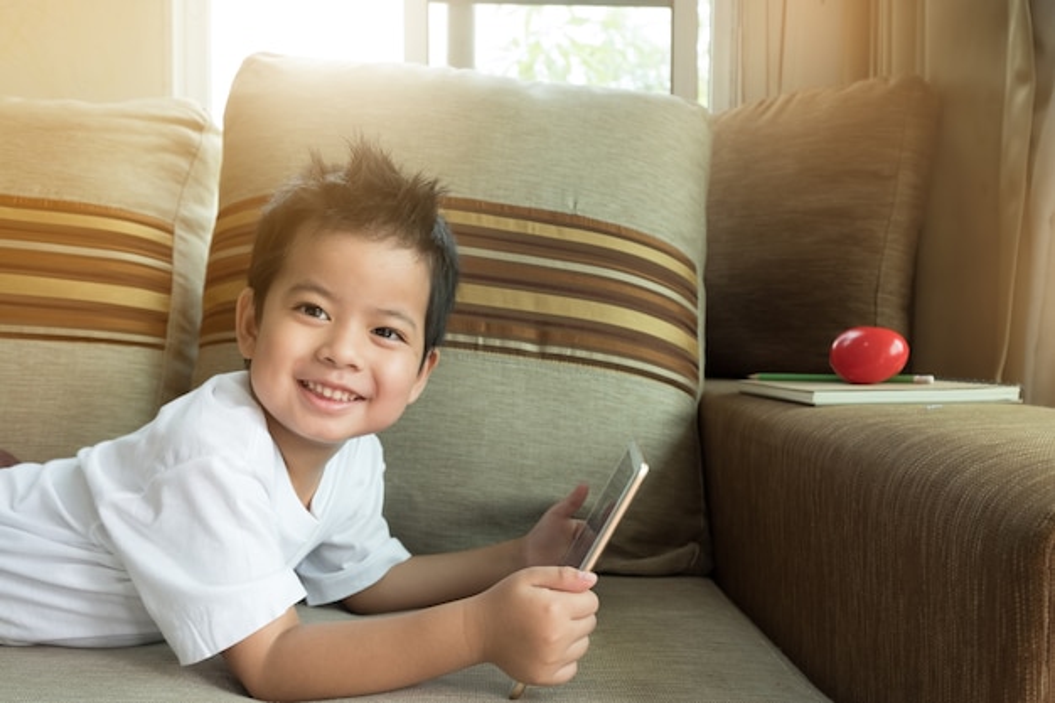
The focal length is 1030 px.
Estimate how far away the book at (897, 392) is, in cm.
102.2
